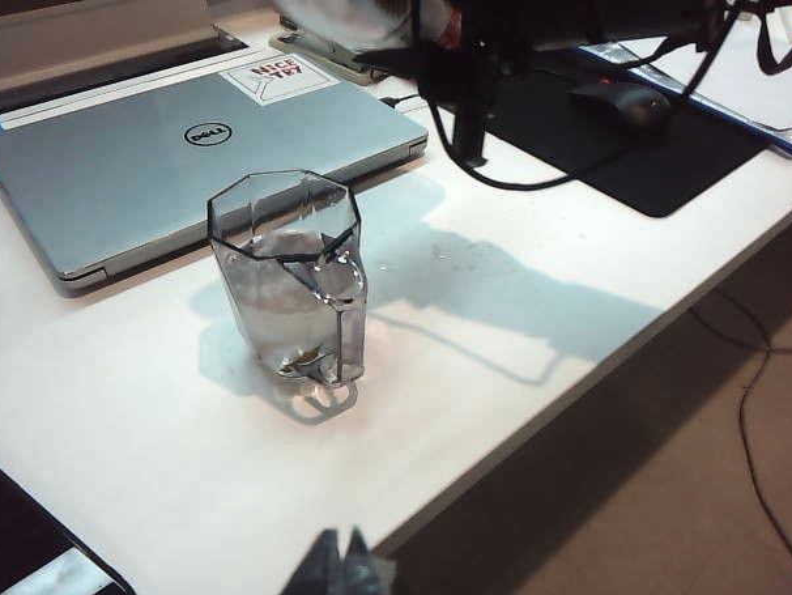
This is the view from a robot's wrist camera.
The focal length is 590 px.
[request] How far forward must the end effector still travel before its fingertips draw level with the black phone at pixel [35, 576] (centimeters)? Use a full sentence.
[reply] In the pointing direction, the distance still to close between the jaws and the black phone at pixel [35, 576] is 11.0 cm.
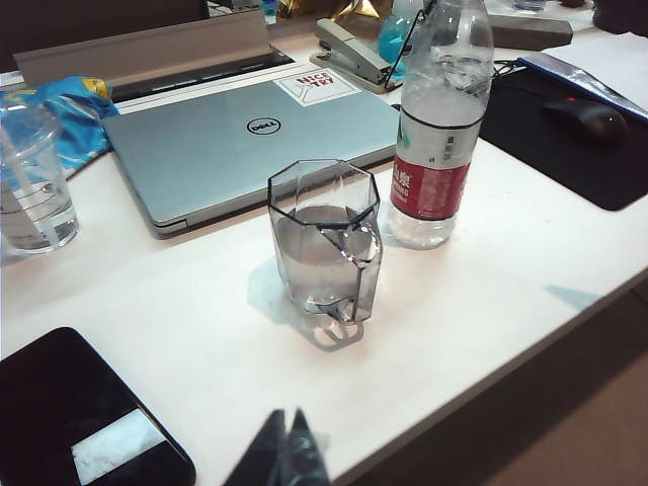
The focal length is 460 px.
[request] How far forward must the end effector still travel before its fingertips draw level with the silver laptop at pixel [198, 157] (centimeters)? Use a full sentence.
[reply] In the pointing direction, the distance still to close between the jaws and the silver laptop at pixel [198, 157] is 41.0 cm.
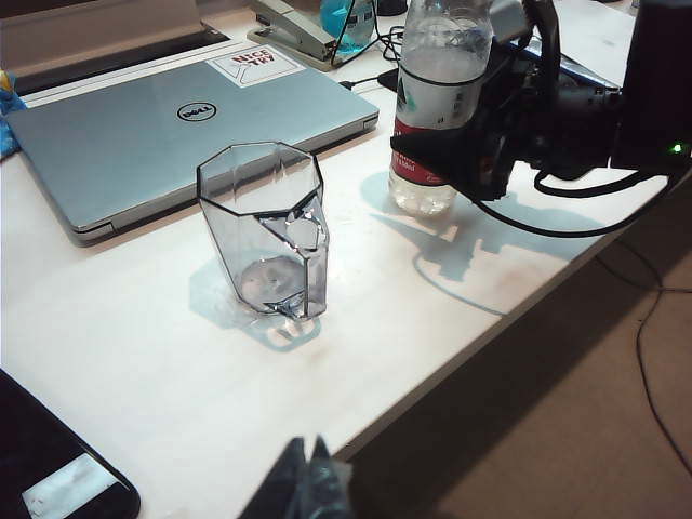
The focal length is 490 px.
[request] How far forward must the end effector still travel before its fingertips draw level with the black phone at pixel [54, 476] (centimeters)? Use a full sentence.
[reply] In the pointing direction, the distance still to close between the jaws and the black phone at pixel [54, 476] is 11.0 cm.
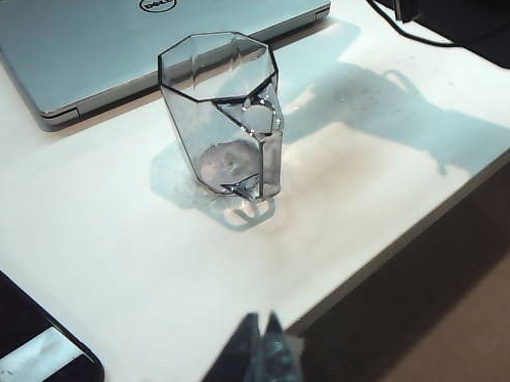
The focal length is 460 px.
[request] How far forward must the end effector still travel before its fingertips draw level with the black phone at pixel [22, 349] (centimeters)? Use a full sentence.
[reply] In the pointing direction, the distance still to close between the jaws and the black phone at pixel [22, 349] is 10.9 cm.
